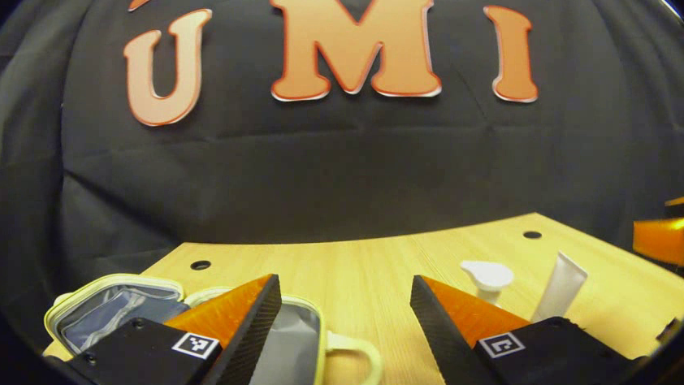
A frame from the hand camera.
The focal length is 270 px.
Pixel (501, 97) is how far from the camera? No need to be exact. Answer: Approximately 55 cm.
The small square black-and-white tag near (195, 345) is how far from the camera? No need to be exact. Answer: Approximately 6 cm.
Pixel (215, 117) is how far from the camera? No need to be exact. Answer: Approximately 54 cm.
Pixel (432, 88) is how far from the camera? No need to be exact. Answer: Approximately 53 cm.
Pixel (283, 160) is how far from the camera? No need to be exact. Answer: Approximately 59 cm.
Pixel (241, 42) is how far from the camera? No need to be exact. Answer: Approximately 47 cm.
